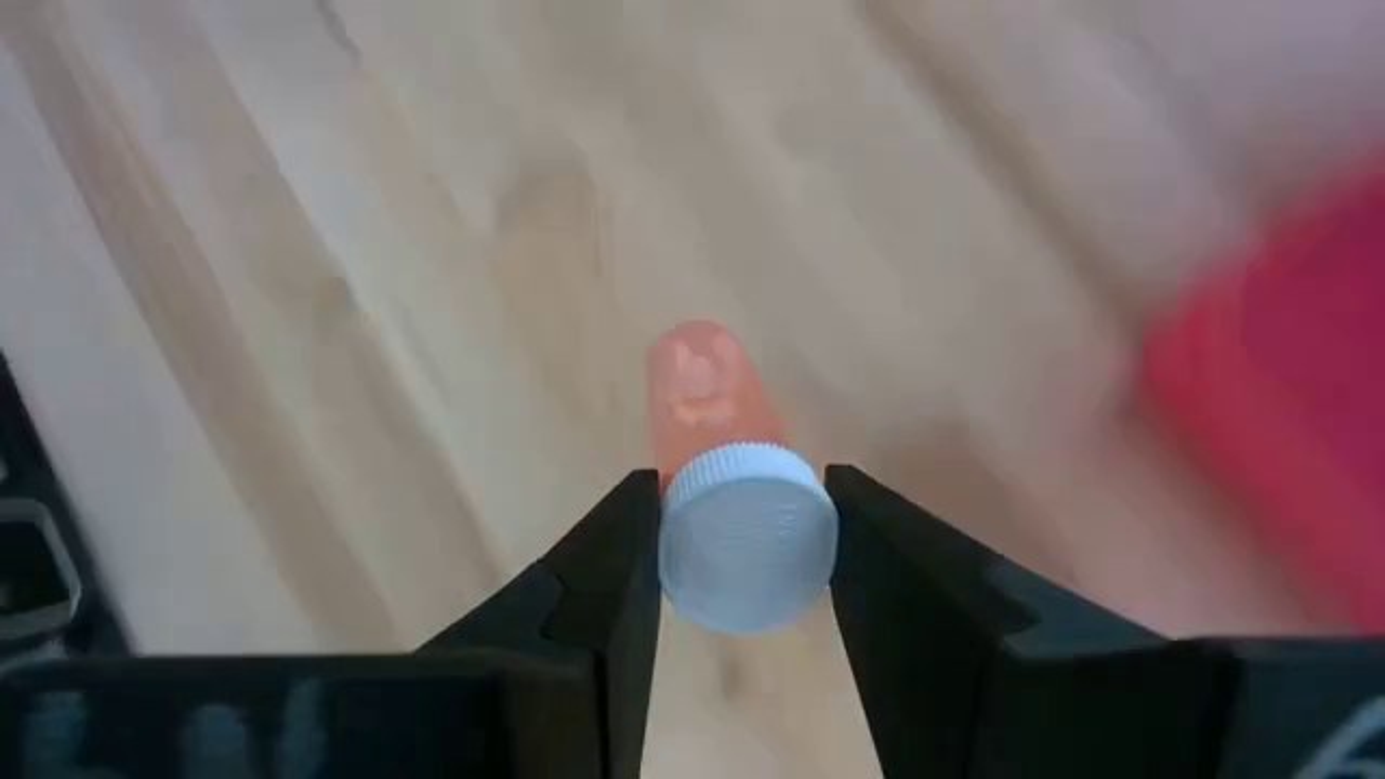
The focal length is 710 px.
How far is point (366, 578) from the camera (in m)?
0.224
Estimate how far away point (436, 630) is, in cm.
21.7
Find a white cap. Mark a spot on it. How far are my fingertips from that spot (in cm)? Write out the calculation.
Where the fingertips would meet: at (758, 505), depth ≈ 10.9 cm
White cap: at (747, 533), depth ≈ 9.4 cm
Ahead = object depth − fingertip depth = 9.4 − 10.9 = -1.5 cm
Right of the fingertips ≈ -0.3 cm
Down from the fingertips ≈ 0.1 cm
Total distance = √(ahead² + right² + down²) = √((-1.5)² + (-0.3)² + 0.1²) = 1.5 cm
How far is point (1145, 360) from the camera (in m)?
0.169
